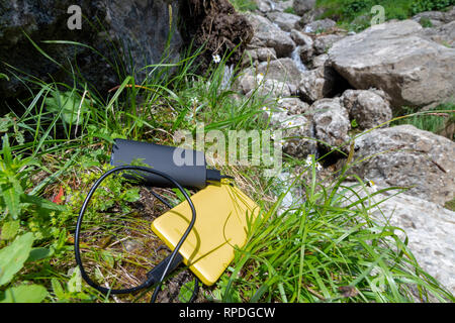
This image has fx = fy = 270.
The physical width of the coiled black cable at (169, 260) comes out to 140 mm.
